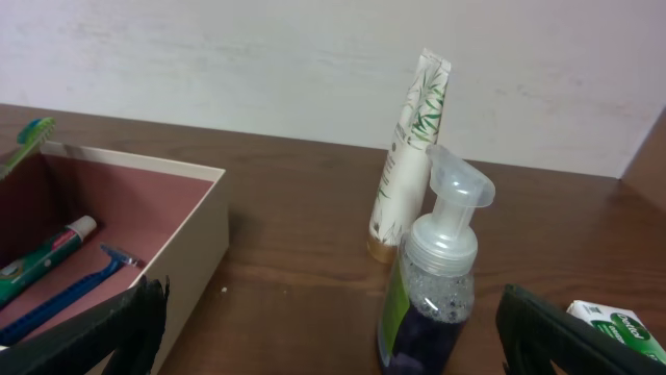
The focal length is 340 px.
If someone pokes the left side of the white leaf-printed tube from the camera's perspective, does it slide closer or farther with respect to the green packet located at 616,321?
Closer.
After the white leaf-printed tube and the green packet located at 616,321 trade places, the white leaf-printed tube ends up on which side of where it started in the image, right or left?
Right.
